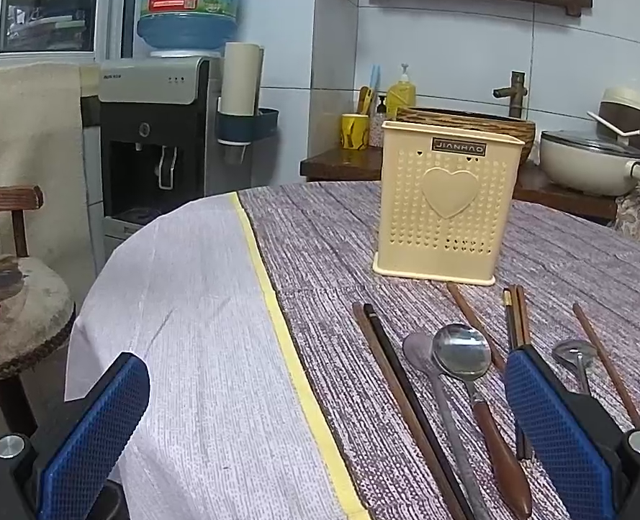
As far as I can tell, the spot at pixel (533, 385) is 93 mm from the camera.
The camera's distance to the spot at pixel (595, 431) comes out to 71 mm.
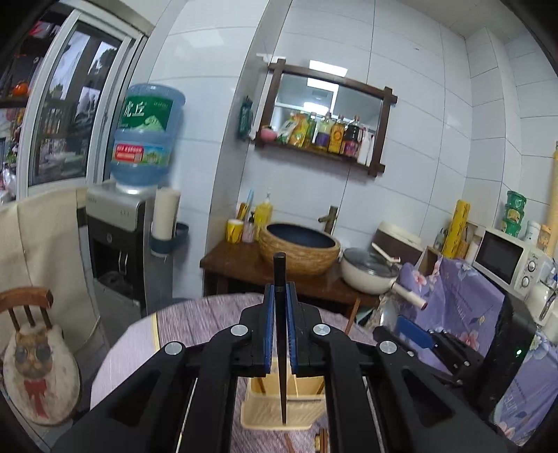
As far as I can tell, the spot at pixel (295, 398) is 218 mm from the camera.
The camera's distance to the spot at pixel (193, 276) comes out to 938 mm.
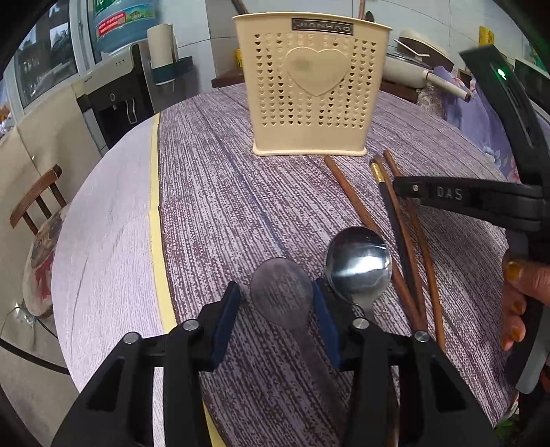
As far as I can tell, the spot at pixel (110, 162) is 256 mm from the camera.
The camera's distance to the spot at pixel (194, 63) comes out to 612 mm.
